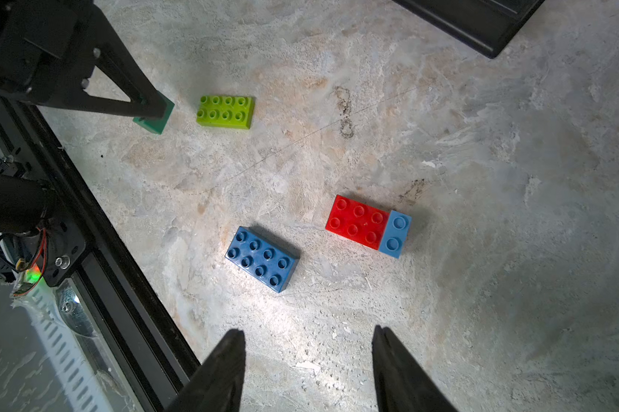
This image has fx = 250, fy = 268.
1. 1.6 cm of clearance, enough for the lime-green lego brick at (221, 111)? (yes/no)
no
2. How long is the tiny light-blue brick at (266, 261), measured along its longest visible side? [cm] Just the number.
6.3
